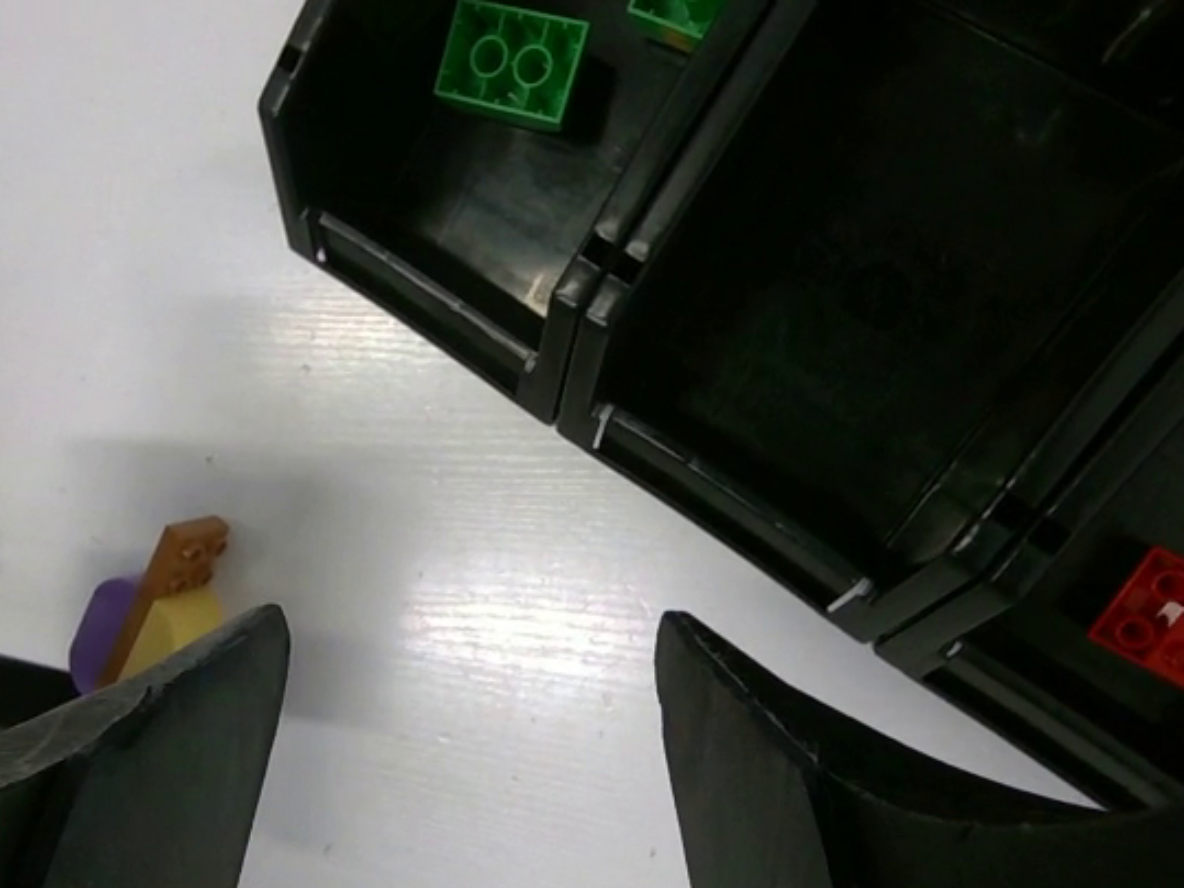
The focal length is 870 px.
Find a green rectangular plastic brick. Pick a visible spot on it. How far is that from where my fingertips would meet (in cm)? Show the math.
Where the fingertips would meet: at (467, 630), depth ≈ 14.9 cm
Green rectangular plastic brick: at (512, 60), depth ≈ 28.5 cm
Forward = object depth - fingertip depth = 28.5 - 14.9 = 13.6 cm
Right of the fingertips ≈ 1.0 cm
Down from the fingertips ≈ -17.2 cm
Straight-line distance = √(forward² + right² + down²) = √(13.6² + 1.0² + (-17.2)²) = 21.9 cm
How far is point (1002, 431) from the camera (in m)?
0.263
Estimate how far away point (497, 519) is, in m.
0.333
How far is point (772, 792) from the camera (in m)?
0.084
